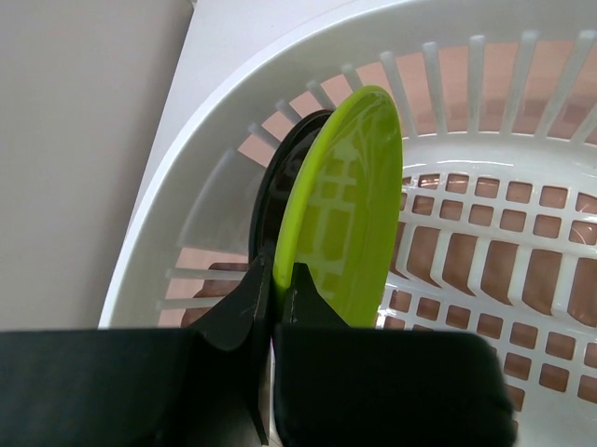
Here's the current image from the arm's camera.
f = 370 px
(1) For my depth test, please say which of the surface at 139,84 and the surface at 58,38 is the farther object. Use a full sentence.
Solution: Looking at the surface at 139,84 and the surface at 58,38, the one further back is the surface at 139,84.
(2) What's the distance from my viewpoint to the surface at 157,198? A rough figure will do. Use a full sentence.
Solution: The distance from the camera to the surface at 157,198 comes out to 21 centimetres.
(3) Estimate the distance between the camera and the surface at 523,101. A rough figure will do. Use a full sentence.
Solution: Along the camera's viewing axis, the surface at 523,101 is 21 centimetres out.
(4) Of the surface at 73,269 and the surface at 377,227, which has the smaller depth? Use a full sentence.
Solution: Of the surface at 377,227 and the surface at 73,269, the one nearer the lens is the surface at 377,227.
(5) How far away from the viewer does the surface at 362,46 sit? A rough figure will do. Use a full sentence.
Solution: By my estimate, the surface at 362,46 is 19 centimetres from the camera.
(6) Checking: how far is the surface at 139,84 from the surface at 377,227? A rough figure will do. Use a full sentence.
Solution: The vector from the surface at 139,84 to the surface at 377,227 has a length of 38 centimetres.
